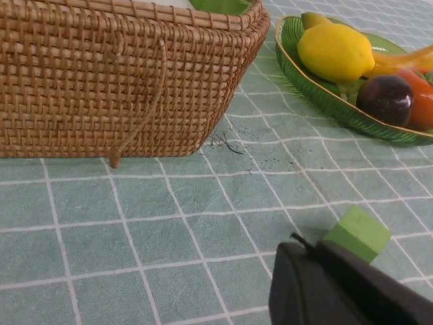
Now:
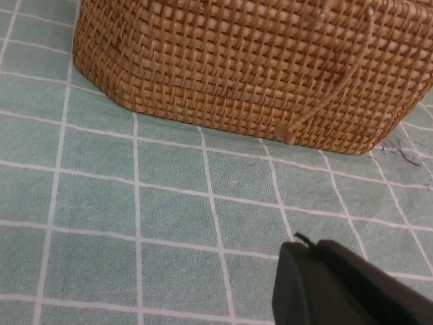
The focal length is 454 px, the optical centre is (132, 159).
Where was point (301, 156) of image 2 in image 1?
[139, 168]
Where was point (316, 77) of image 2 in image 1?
[133, 101]
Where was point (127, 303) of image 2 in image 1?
out of view
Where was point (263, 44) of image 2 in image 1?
[77, 81]
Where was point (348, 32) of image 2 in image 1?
[148, 61]
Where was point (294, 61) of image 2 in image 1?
[110, 91]
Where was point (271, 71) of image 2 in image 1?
[92, 102]
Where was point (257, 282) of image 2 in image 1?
[105, 299]
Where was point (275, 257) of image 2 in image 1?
[121, 271]
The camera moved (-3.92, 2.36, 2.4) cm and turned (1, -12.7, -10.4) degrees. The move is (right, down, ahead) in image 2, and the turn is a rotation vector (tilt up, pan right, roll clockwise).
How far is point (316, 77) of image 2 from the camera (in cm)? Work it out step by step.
Same point in image 1: (133, 101)
Lens distortion: small
With the camera's turn undone = (133, 101) rotated by (-1, 12.7, 10.4) degrees = (245, 118)
Parallax in x = 245 - 316 = -71 px
Pixels from centre = 245 - 132 = 113 px
Depth = (focal length · move right - pixels from centre · move ahead) / parallax = (454 · (-3.92) - 113 · 2.4) / (-71) = (-1779.68 - 271.2) / (-71) = -2050.88 / (-71) = 28.9 cm
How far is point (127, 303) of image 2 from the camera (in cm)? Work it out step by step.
Same point in image 1: out of view, so can't triangulate
Depth by eye ≈ 21.9 cm
